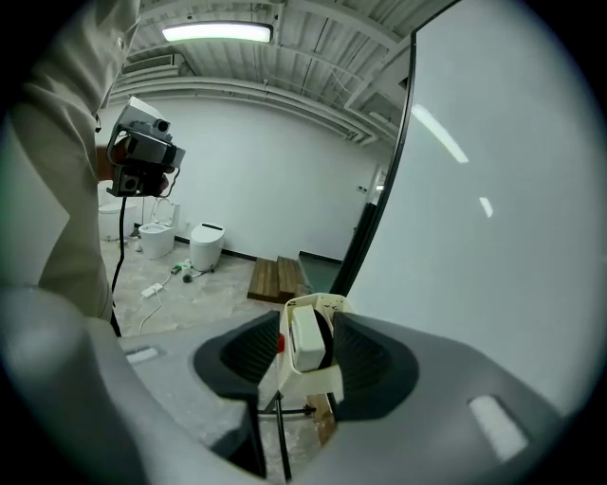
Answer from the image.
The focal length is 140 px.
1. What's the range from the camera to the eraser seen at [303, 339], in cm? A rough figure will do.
The eraser seen at [303, 339] sits about 11 centimetres away.
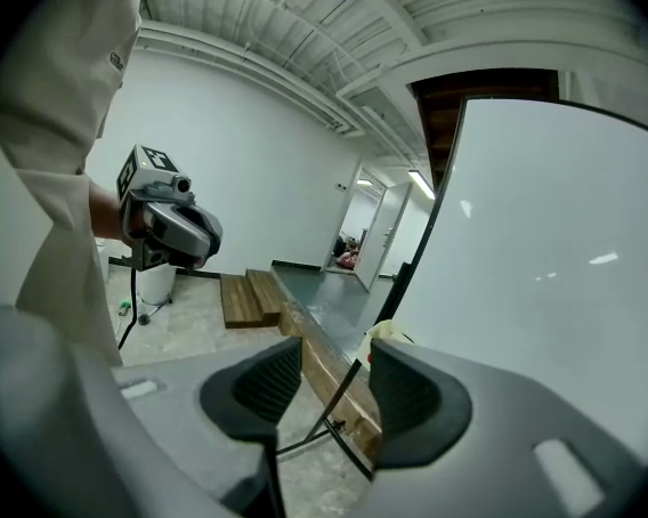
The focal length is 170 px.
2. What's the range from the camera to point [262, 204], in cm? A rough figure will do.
Point [262, 204] sits about 214 centimetres away.
